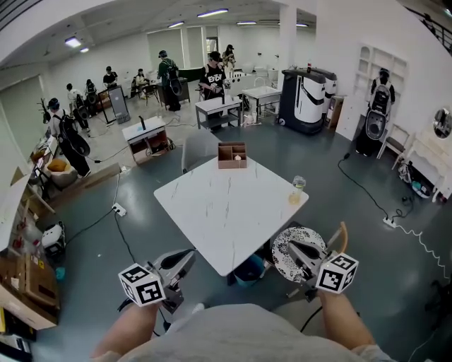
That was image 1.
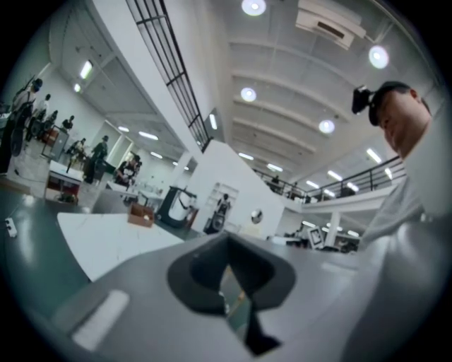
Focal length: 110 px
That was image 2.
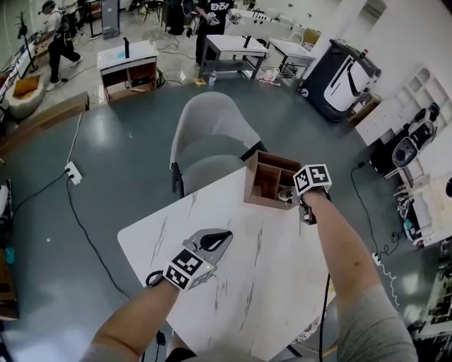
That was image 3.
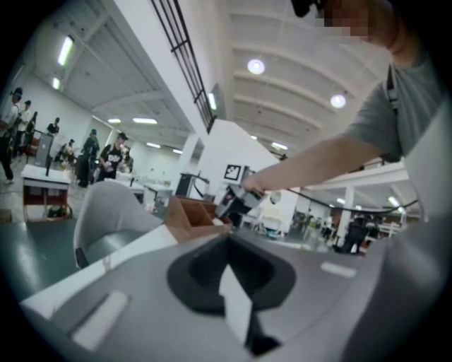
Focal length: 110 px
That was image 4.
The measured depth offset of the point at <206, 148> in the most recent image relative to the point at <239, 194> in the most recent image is 3.6 m.
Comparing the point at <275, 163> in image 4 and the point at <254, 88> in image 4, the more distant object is the point at <254, 88> in image 4.
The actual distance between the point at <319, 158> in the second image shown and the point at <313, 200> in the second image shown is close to 2.5 m.
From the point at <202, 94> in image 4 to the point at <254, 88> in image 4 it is 3.4 m.
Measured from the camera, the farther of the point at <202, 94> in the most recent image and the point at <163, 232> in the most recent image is the point at <202, 94> in the most recent image.
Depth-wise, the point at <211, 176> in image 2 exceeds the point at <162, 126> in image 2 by 1.2 m.
